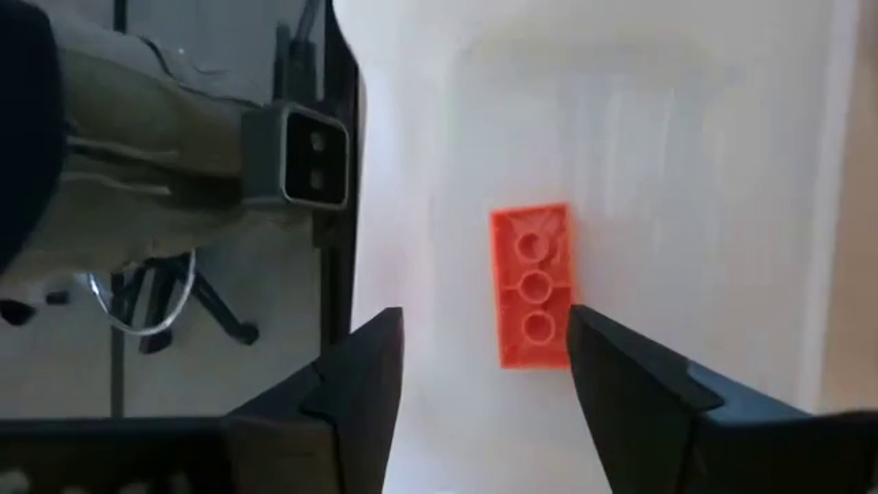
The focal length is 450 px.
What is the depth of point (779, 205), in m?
0.167
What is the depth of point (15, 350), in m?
1.760
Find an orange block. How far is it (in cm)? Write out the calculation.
Pixel: (531, 233)
Edge pixels: (529, 207), (540, 367)
Size in pixels = √((540 − 529)² + (367 − 207)²) = 160 px
Real size ≈ 5.9 cm
Distance from the camera = focal length × real size / size in pixels = 450 × 5.9 / 160 = 16.6 cm
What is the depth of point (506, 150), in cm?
20.2
